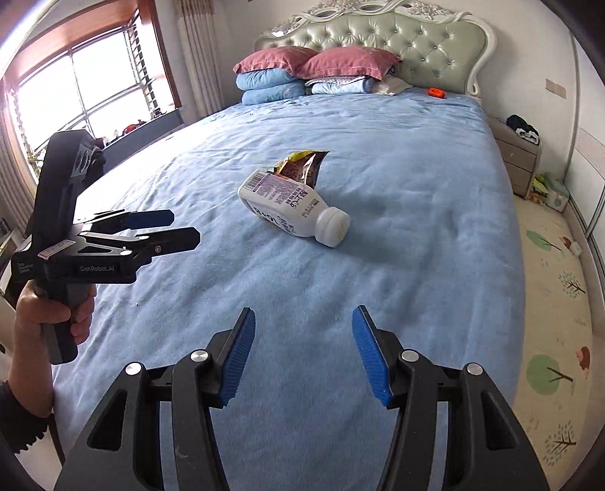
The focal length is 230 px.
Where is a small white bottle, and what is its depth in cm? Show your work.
Location: (280, 200)
Opposite edges: (281, 229), (307, 185)
Span in the image = √((307 − 281)² + (229 − 185)²) = 51 px
Actual span ≈ 5.6 cm
Distance = focal length × actual span ÷ span in the image = 230 × 5.6 ÷ 51 = 25.3 cm
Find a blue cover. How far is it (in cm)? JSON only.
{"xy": [269, 77], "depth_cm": 128.0}
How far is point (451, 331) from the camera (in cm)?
15.4
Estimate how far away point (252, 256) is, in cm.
25.1
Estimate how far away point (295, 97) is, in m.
1.30
